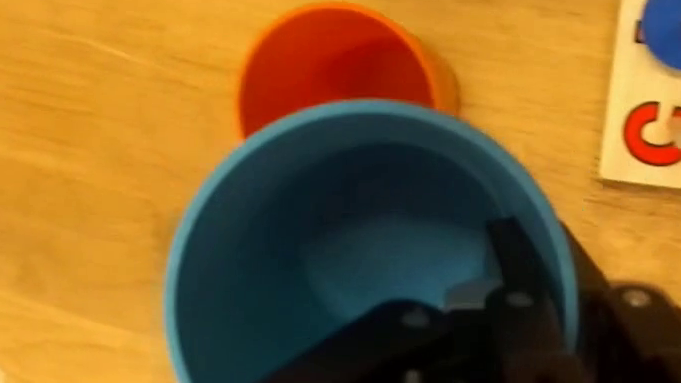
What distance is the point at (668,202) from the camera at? The depth is 302mm.
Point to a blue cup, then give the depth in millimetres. (375,248), 203mm
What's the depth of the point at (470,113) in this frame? Maybe 328mm.
